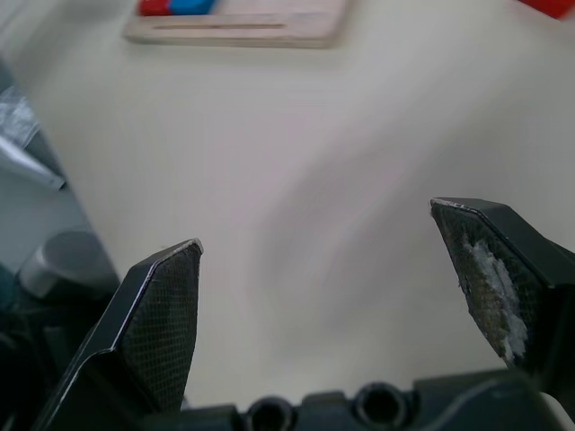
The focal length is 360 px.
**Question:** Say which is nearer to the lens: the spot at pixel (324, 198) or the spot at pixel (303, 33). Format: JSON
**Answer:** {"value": "spot at pixel (324, 198)"}

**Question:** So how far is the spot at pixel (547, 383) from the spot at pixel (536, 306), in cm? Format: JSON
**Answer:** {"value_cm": 1.5}

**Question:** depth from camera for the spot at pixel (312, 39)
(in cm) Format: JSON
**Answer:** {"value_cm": 18.7}

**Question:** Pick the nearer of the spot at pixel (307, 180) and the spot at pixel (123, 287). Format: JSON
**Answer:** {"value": "spot at pixel (123, 287)"}

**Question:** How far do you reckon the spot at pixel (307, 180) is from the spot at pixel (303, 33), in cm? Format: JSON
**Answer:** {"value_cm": 8.5}

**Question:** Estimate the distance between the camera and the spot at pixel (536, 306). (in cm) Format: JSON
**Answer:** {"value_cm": 6.1}

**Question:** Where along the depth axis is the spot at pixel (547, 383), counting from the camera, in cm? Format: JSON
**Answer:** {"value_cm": 6.3}

